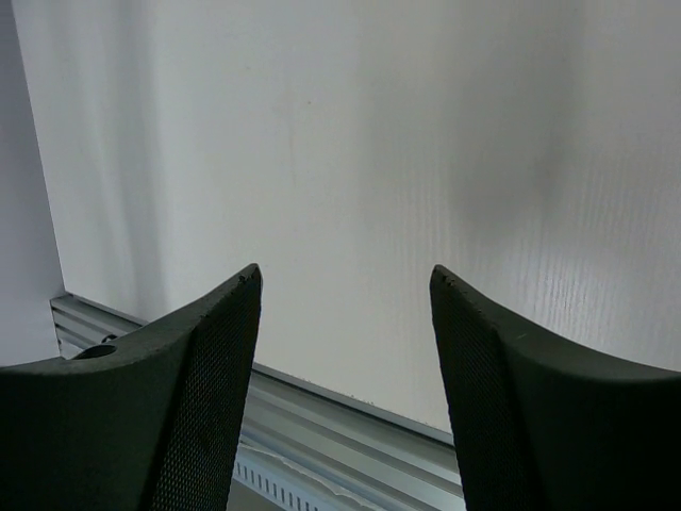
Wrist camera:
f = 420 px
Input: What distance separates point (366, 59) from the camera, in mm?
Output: I'd say 295 millimetres.
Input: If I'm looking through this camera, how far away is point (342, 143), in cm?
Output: 31.5 centimetres or so.
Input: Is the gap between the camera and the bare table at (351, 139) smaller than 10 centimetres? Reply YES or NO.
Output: NO
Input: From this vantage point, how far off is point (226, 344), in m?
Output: 0.124 metres.
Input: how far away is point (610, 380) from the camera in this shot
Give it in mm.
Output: Roughly 66 millimetres from the viewpoint.
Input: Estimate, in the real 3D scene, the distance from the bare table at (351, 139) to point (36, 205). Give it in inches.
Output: My estimate is 22.9 inches.
